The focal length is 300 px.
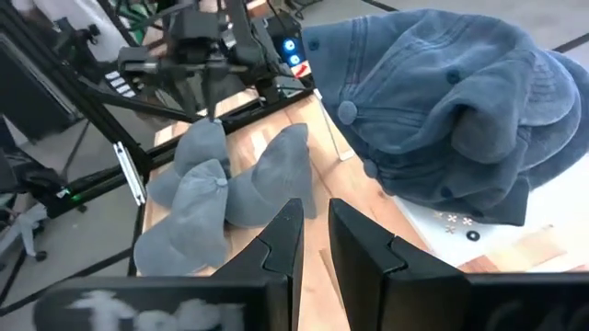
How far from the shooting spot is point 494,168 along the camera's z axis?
178 millimetres

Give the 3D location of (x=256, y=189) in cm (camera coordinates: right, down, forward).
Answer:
(-6.4, 4.5, 52.6)

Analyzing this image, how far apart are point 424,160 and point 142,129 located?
2.475 ft

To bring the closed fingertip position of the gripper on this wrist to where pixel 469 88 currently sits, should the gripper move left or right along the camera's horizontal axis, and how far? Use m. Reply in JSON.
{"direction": "right", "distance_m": 0.080}

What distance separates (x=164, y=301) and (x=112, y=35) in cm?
206.4

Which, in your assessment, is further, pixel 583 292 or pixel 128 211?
pixel 128 211

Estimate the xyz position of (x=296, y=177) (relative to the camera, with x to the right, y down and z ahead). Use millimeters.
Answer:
(6, 20, 456)

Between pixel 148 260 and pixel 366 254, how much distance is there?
1.793 ft

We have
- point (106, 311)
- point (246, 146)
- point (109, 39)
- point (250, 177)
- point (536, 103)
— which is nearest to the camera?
point (106, 311)

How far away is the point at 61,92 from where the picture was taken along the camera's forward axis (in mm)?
596

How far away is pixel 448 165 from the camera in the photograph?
0.209 meters

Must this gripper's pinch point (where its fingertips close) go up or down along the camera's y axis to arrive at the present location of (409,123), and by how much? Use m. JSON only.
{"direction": "up", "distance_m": 0.046}

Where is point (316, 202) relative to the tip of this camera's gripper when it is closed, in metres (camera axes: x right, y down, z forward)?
(0.030, 0.048, 0.408)

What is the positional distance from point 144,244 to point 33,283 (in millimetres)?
2301

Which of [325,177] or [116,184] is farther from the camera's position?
[116,184]

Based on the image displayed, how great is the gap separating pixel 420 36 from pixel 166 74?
326 mm

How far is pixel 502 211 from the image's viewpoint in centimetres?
20.8

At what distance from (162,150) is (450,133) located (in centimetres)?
76.9

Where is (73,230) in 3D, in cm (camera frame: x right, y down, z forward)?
(-177.5, 53.3, 237.8)

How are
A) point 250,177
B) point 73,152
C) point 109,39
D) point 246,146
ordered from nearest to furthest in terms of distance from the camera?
1. point 250,177
2. point 246,146
3. point 109,39
4. point 73,152

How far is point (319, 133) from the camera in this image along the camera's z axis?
2.123 ft

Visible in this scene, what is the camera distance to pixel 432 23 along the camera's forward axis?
23.2cm

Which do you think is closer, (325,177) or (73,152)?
(325,177)

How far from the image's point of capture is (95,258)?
2.037m

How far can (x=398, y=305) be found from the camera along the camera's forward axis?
55 millimetres

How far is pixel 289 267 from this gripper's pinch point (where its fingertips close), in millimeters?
51

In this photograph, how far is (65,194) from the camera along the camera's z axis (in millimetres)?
774
